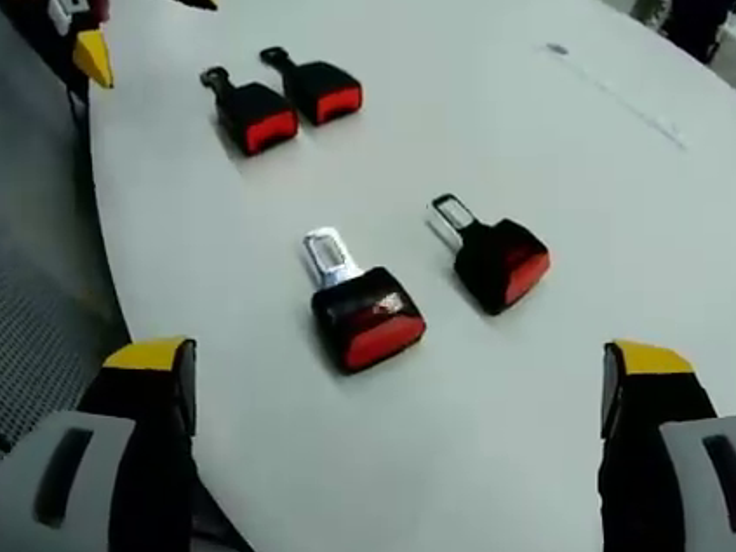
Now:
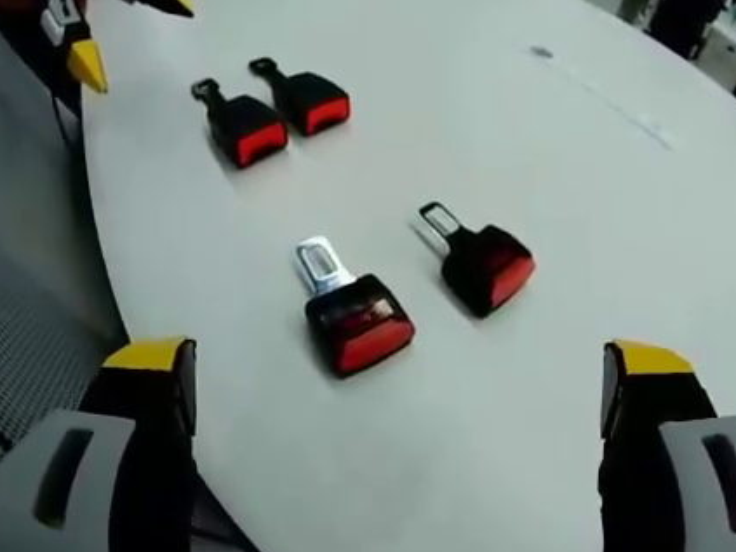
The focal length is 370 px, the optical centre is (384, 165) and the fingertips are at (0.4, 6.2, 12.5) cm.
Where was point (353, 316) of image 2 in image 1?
[362, 310]
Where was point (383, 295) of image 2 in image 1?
[394, 288]
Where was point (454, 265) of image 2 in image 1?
[468, 260]
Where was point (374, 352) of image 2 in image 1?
[383, 348]
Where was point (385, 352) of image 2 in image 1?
[394, 348]
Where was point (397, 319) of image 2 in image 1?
[408, 314]
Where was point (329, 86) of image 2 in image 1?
[341, 75]
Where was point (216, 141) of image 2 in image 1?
[224, 128]
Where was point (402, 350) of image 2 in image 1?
[412, 347]
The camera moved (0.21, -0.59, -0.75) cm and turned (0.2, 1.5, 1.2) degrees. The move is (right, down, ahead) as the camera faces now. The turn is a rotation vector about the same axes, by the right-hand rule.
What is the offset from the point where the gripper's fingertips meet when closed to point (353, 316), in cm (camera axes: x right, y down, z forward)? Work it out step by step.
Same point in image 1: (362, 310)
Lens distortion: small
With the camera's turn undone = (362, 310) rotated by (-0.2, -1.5, -1.2) degrees = (355, 312)
Parallax in y = 312 − 316 = -4 px, too small to triangulate
Depth ≈ 19.1 cm
Right of the camera ≈ -1.7 cm
Down from the camera ≈ 8.3 cm
From the fingertips = (right, down, depth) − fingertips = (-1.7, 8.3, 19.1) − (0.4, 6.2, 12.5) = (-2.1, 2.1, 6.6) cm
If I closed now, would that point be between the fingertips? no
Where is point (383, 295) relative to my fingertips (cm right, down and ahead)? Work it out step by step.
Same point in image 1: (394, 288)
Lens distortion: small
With the camera's turn undone = (394, 288) rotated by (-0.2, -1.5, -1.2) degrees = (387, 289)
Parallax in y = 289 − 295 = -6 px, too small to triangulate
Depth ≈ 20.1 cm
Right of the camera ≈ 0.0 cm
Down from the camera ≈ 7.3 cm
From the fingertips = (right, down, depth) − fingertips = (0.0, 7.3, 20.1) − (0.4, 6.2, 12.5) = (-0.4, 1.1, 7.6) cm
If I closed now, would that point be between the fingertips? no
